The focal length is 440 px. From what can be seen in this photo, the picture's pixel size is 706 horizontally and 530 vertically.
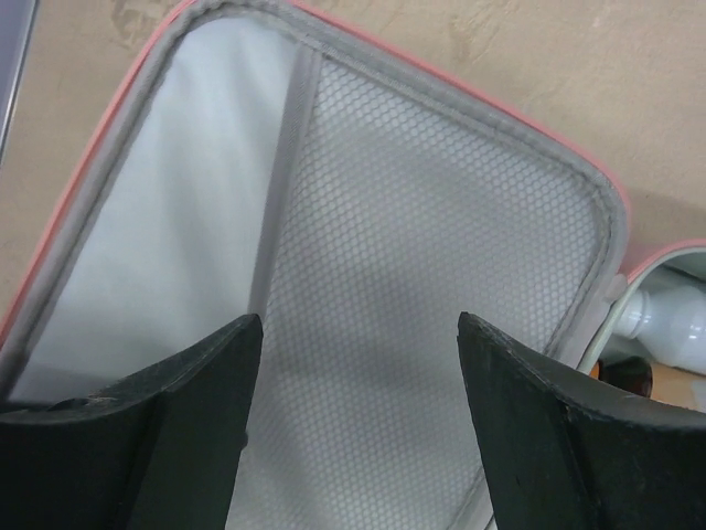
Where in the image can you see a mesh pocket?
[419, 244]

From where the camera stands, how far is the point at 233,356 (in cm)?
11.7

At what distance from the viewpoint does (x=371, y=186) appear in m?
0.180

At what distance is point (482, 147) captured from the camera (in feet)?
0.603

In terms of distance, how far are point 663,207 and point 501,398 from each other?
0.798 ft

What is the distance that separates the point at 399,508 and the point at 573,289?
0.133 m

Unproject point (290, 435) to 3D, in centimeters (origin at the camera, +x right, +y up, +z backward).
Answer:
(-3.1, -7.2, -19.1)

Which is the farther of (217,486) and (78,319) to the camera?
(78,319)

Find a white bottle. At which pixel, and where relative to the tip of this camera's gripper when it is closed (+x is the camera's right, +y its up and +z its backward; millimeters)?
[662, 315], offset (163, -5, -81)

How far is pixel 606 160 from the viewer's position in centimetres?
28.0

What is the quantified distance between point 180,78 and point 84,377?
12.5cm

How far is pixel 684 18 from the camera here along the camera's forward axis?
10.63 inches

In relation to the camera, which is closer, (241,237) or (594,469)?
(594,469)

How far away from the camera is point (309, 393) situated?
0.623ft

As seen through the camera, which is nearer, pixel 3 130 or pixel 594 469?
pixel 594 469

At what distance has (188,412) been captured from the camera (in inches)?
3.45

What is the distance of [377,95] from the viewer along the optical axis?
176 millimetres

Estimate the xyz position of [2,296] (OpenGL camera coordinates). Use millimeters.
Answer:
(-332, -23, -396)

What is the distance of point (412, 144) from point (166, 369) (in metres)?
0.129
